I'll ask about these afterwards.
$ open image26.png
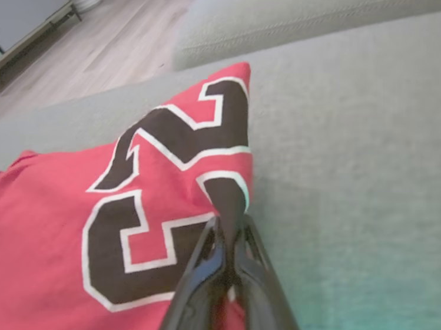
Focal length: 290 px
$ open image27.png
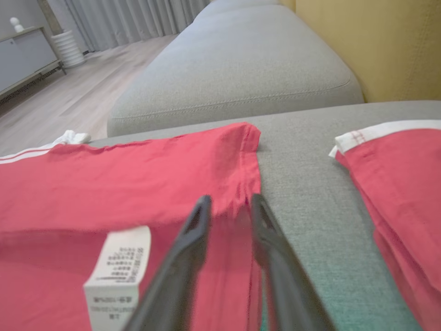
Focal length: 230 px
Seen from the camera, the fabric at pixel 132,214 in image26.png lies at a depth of 10.5 cm.
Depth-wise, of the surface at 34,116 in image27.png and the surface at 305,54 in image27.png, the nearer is the surface at 305,54 in image27.png.
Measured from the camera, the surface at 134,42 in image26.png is 176.3 cm away.
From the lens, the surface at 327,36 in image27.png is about 67.7 cm away.
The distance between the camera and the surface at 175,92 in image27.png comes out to 48.5 cm.
